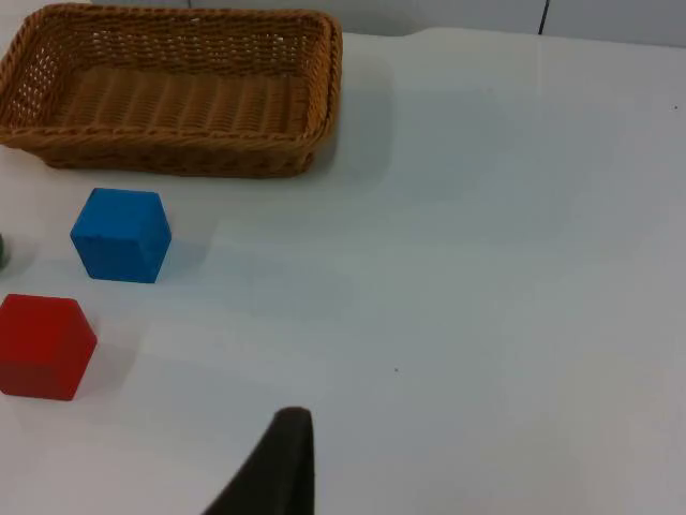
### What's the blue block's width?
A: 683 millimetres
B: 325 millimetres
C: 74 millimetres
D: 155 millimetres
C

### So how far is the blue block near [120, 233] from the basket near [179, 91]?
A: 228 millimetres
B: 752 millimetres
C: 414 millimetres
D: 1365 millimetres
A

